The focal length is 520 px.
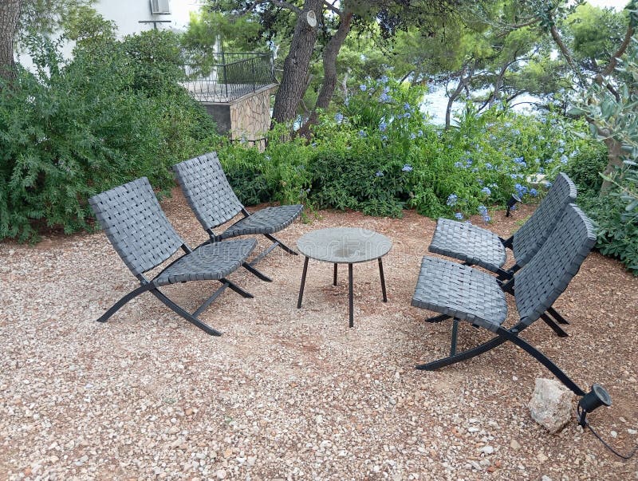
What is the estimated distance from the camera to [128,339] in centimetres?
344

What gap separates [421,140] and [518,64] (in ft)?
57.5

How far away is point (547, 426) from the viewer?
257 cm

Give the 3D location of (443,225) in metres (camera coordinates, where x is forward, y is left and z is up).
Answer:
(4.24, -1.01, 0.12)

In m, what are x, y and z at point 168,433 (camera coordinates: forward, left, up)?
(2.61, 0.75, -0.96)

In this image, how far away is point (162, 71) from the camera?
933 cm

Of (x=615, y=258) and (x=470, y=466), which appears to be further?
(x=615, y=258)

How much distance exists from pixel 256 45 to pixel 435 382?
559 inches

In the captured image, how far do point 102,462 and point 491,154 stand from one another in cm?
534

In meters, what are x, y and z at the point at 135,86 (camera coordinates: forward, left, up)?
(9.22, 3.22, 2.71)

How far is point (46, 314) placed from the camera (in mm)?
3799

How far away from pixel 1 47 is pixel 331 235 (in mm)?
4433

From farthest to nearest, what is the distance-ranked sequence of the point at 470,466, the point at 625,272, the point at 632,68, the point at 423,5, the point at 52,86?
the point at 423,5, the point at 52,86, the point at 625,272, the point at 632,68, the point at 470,466

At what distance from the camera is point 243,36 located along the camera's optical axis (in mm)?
14469

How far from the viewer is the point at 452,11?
10852 millimetres

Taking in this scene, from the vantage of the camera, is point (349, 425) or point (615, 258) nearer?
point (349, 425)

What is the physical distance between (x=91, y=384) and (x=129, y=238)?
1.04 m

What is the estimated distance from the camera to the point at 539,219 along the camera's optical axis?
12.8 ft

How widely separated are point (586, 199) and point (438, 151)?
1.68 meters

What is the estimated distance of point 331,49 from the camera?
12.5 metres

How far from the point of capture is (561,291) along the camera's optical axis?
8.63 feet

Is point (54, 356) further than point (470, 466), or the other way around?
point (54, 356)

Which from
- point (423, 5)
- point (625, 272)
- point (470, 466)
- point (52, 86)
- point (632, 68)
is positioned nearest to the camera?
point (470, 466)
